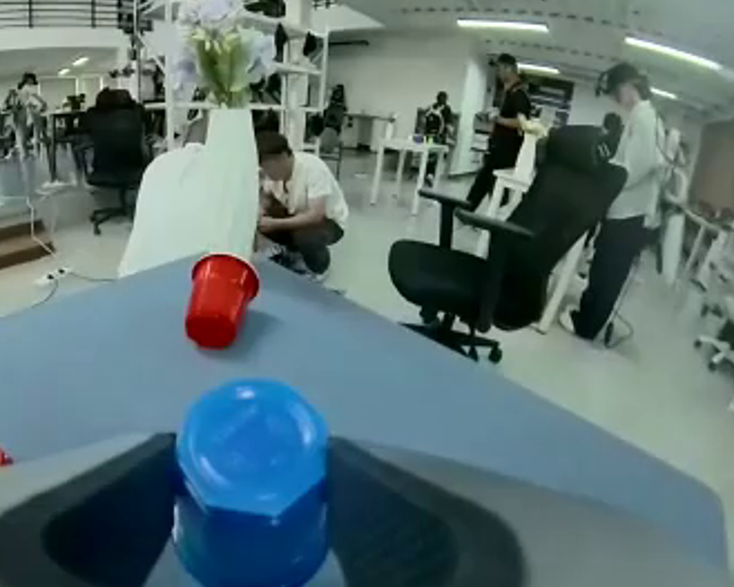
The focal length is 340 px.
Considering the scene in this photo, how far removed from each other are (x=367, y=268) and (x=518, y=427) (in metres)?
2.13

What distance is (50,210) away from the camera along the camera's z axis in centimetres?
188.6

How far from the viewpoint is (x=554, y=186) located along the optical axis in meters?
1.29

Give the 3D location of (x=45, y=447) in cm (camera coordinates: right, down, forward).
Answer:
(-21.6, 11.8, 15.5)

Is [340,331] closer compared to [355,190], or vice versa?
[340,331]

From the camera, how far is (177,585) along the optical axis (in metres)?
0.13

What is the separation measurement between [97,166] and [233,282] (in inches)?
114.63

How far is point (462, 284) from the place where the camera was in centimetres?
126.4

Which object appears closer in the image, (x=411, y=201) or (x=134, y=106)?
(x=134, y=106)

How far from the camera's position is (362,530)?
81mm

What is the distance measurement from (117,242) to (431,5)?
532.9cm

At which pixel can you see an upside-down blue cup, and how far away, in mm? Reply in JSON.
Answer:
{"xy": [253, 489], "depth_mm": 82}

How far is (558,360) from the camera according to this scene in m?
1.85

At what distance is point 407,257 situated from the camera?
1.40 meters

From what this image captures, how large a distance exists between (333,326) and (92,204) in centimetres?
329.0

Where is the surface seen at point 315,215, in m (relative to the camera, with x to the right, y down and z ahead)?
(-0.264, -0.422, 1.785)

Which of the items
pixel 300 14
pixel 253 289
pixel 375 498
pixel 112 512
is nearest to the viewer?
pixel 112 512

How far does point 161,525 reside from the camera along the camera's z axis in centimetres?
7.4
